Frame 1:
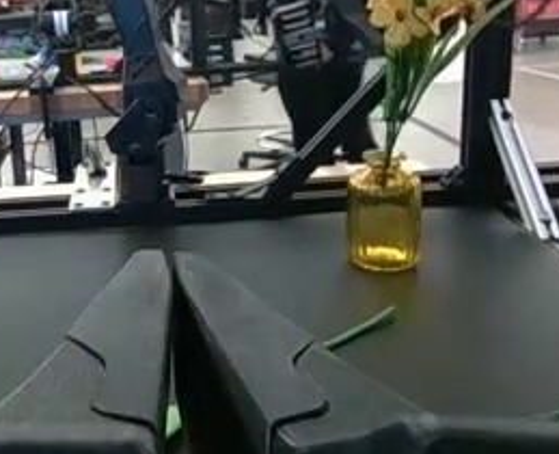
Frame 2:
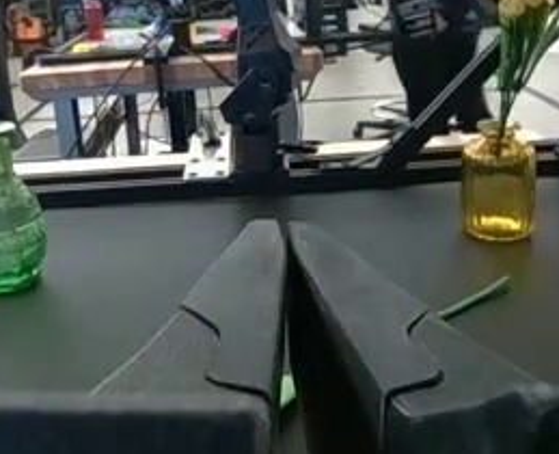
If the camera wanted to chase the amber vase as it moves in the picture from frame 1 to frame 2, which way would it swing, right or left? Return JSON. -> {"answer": "right"}
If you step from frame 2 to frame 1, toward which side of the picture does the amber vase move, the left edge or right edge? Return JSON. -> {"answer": "left edge"}
